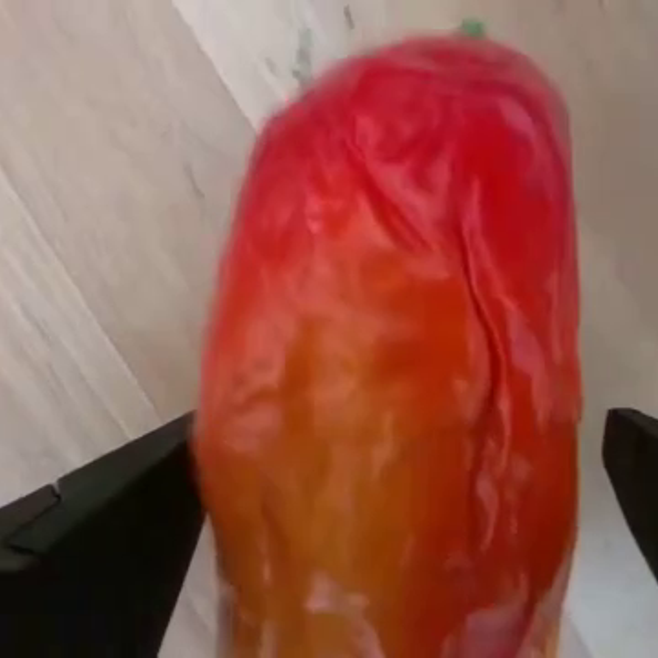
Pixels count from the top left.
Prompt: up/down in my cam frame to face the red-orange oblong fruit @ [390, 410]
Response: Up.

Prompt: How far to the side of the end effector does the red-orange oblong fruit lie?
Response: Left by 0.6 centimetres.

Prompt: How far into the scene is the red-orange oblong fruit, counting from the camera?
Response: Roughly 7.3 centimetres.

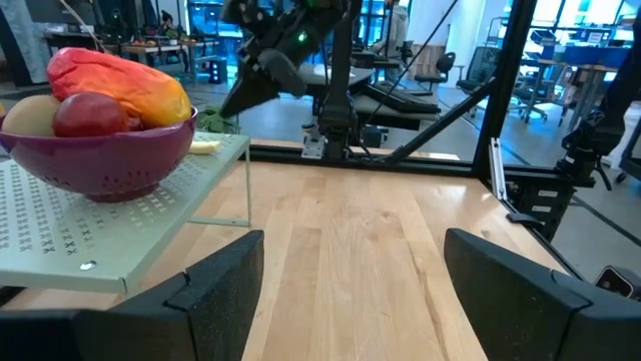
Prompt: up/down in my cam frame to face the fruit @ [90, 114]
Response: Up.

Prompt: How far to the side of the end effector does the purple bowl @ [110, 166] lie?
Response: Left by 16.4 centimetres.

Prompt: How far into the scene is the purple bowl, counting from the camera?
Response: Roughly 23.2 centimetres.

